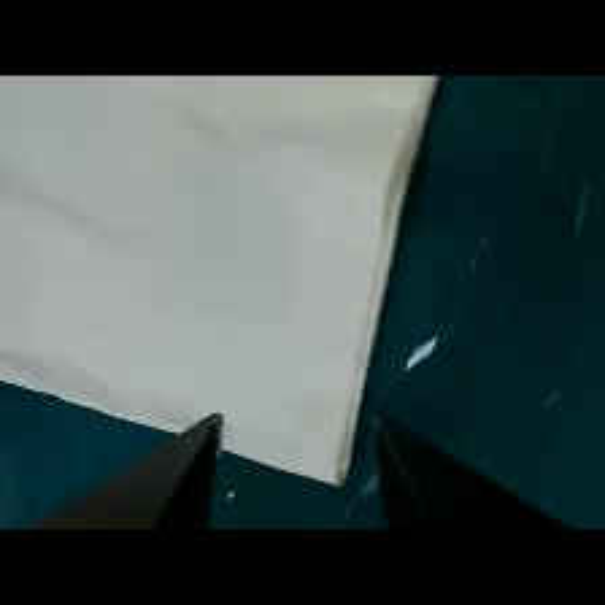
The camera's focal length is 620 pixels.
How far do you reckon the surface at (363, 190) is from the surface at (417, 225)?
about 0.027 metres
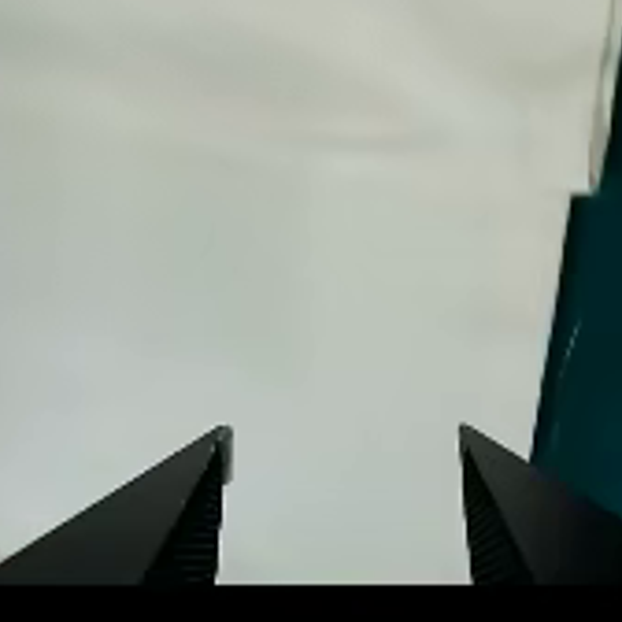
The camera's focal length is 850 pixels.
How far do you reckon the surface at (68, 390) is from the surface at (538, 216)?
about 0.194 metres
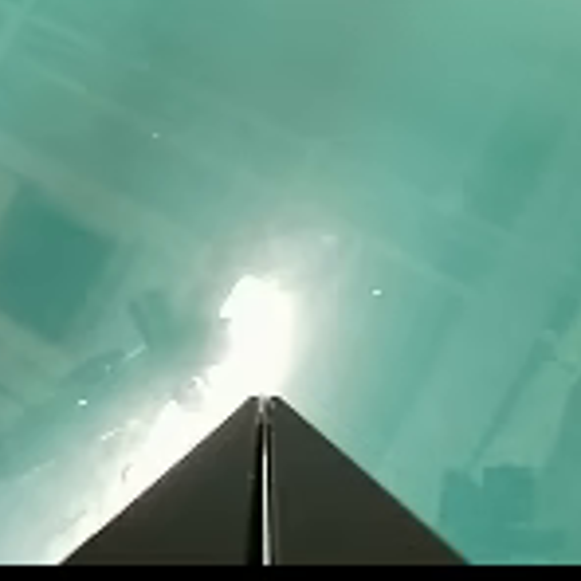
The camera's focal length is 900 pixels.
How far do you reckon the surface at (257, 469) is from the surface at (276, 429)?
about 0.012 metres
